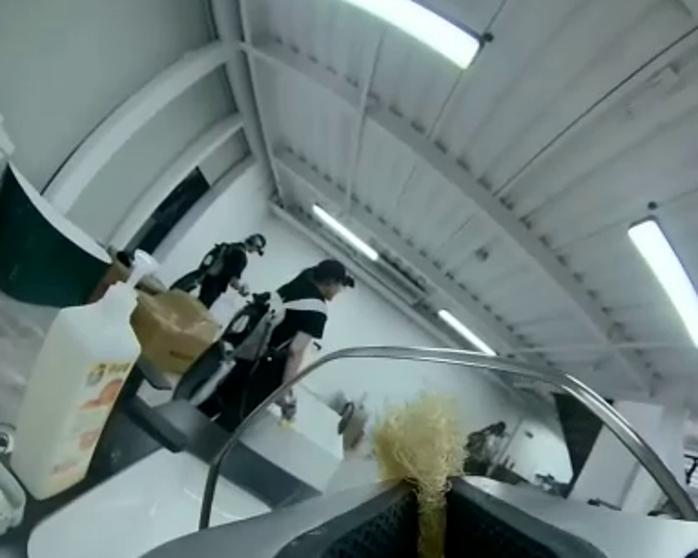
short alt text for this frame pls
Tilted gripper view of a bright workspace
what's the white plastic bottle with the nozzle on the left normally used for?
It's normally used to hold and dispense a liquid, such as soap or cleaner.
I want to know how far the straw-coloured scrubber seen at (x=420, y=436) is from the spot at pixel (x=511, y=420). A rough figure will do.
5.6 m
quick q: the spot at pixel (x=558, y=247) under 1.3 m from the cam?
nope
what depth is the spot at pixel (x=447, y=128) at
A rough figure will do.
2.1 m
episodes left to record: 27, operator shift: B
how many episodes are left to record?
27 episodes
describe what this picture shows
A tilted wrist-camera view of a white room with long ceiling lights, where a yellow fibrous clump sits near the gripper, a plastic bottle stands on the left and two people in dark caps work in the background.
